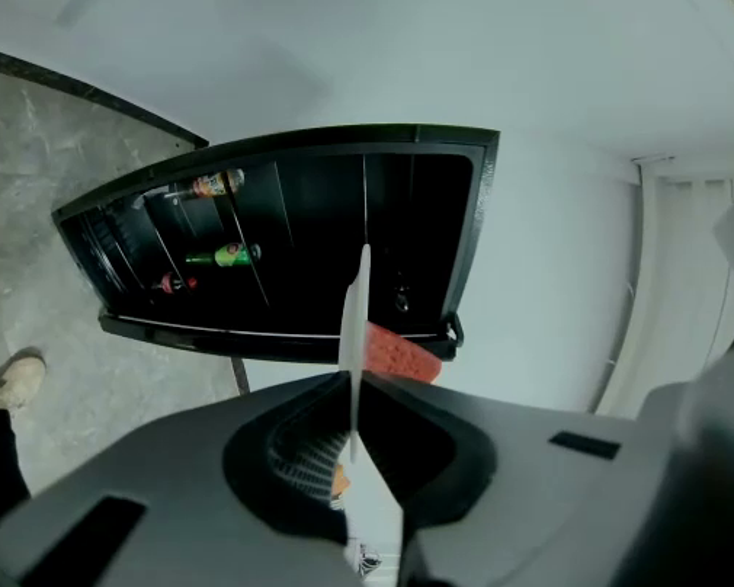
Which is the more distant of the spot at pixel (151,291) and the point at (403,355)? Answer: spot at pixel (151,291)
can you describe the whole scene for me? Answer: a gripper is seen up close at the bottom, holding something thin and pale in front of an open black cabinet or fridge with a few bottles in it. a reddish piece of something sits just beside the pale object. there's a pale wall around the cabinet, a grey floor on the left and what looks like a shoe at the left edge.
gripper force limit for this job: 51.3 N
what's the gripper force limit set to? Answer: 51.3 N
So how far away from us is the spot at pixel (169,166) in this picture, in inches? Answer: 9.2
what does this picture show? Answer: a wrist or hand-held camera view of a gripper holding a thin pale object in front of a black cabinet or fridge with some bottles in it.
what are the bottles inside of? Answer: the black cabinet or fridge
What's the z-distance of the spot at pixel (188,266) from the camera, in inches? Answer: 20.2
